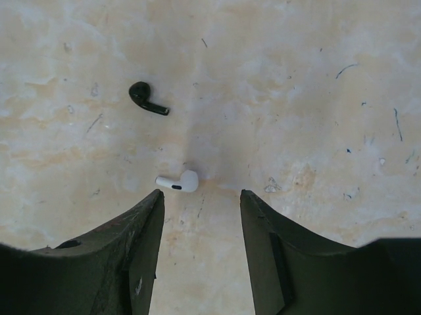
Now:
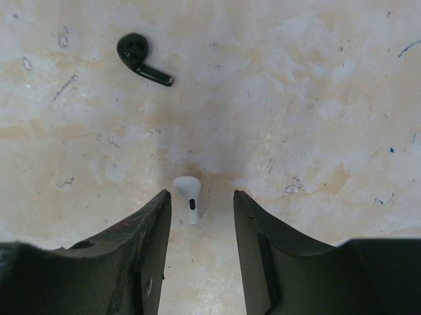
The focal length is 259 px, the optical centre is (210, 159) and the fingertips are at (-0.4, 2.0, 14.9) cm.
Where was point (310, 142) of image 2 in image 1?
[278, 149]
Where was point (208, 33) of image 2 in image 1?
[191, 76]
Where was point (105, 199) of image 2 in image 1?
[122, 205]
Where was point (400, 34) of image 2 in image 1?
[333, 62]
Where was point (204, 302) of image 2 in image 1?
[207, 297]
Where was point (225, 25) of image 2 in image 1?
[203, 70]
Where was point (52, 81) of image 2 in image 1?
[86, 119]
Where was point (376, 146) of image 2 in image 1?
[334, 148]
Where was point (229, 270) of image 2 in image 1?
[226, 266]
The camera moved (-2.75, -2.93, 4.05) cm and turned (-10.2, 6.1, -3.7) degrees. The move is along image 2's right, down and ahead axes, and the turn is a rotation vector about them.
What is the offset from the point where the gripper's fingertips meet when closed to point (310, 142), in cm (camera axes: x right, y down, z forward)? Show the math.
Same point in image 1: (278, 149)
Lens distortion: small
Without the rotation = (278, 149) rotated by (10.2, -6.1, 3.7) degrees = (252, 106)
Shift in x = 252 - 310 = -58 px
Pixels from centre = 252 - 210 = 42 px
Depth = (focal length × move right - pixels from centre × move ahead) / shift = (259 × (-2.75) - 42 × 4.05) / (-58) = (-712.25 - 170.1) / (-58) = -882.35 / (-58) = 15.2 cm
Right of the camera = (x - centre x) × depth / focal length = (310 - 210) × 15.2 / 259 = 5.9 cm
Down from the camera = (y - centre y) × depth / focal length = (142 - 159) × 15.2 / 259 = -1.0 cm
From the fingertips = (right, down, depth) - fingertips = (5.9, -1.0, 15.2) - (-0.4, 2.0, 14.9) = (6.3, -3.0, 0.3) cm
Would the fingertips close on that exact spot? no
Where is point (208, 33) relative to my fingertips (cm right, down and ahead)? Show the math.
Same point in image 1: (191, 76)
Lens distortion: small
Without the rotation = (191, 76) rotated by (10.2, -6.1, 3.7) degrees = (168, 18)
Shift in x = 168 - 208 = -40 px
Pixels from centre = 168 - 210 = -42 px
Depth = (focal length × move right - pixels from centre × move ahead) / shift = (259 × (-2.75) - (-42) × 4.05) / (-40) = (-712.25 - (-170.1)) / (-40) = -542.15 / (-40) = 13.6 cm
Right of the camera = (x - centre x) × depth / focal length = (208 - 210) × 13.6 / 259 = -0.1 cm
Down from the camera = (y - centre y) × depth / focal length = (33 - 159) × 13.6 / 259 = -6.6 cm
From the fingertips = (right, down, depth) - fingertips = (-0.1, -6.6, 13.6) - (-0.4, 2.0, 14.9) = (0.3, -8.6, -1.3) cm
Would the fingertips close on that exact spot? no
